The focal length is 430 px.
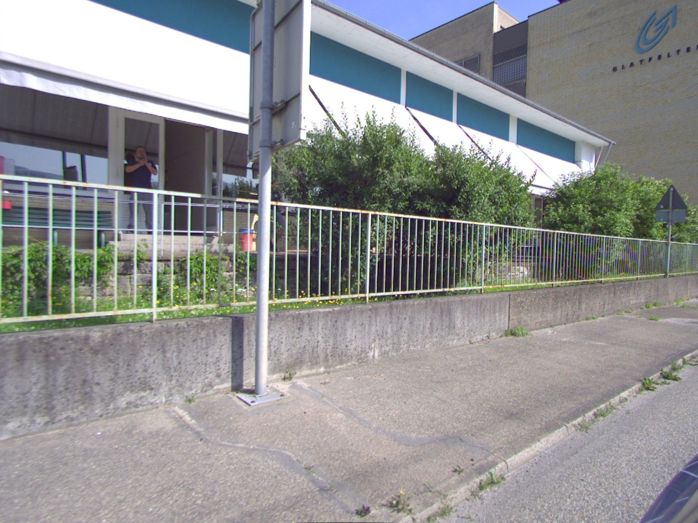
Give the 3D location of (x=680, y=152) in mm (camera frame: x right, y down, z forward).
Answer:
(19270, -6110, 25230)

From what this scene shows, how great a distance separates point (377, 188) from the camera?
23.5 feet

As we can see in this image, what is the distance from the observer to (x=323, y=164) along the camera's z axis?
6.98m

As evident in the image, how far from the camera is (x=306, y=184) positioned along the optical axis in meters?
6.94

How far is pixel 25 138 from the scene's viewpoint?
55.8 ft

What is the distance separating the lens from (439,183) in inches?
308

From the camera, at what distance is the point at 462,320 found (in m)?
6.34

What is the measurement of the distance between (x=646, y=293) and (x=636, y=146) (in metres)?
19.9

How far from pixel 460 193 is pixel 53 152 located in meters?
17.5

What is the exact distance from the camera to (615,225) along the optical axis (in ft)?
42.1

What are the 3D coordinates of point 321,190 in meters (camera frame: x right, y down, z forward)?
(-0.45, -1.11, 6.97)

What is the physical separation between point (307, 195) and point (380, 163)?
4.07 ft

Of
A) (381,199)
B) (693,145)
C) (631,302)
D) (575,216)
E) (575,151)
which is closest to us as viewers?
(381,199)

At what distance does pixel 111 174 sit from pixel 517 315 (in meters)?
8.40

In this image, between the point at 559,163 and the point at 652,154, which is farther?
the point at 652,154

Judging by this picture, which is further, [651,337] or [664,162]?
[664,162]

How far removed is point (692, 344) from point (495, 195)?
160 inches

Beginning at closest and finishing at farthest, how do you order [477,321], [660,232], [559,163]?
[477,321]
[660,232]
[559,163]

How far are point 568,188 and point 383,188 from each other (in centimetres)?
1036

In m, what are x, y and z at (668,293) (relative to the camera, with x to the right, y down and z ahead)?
(9.48, 0.90, 12.92)

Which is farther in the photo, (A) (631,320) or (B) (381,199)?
(A) (631,320)

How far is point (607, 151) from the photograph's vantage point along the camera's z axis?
2813cm

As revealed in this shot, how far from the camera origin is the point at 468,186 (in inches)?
301
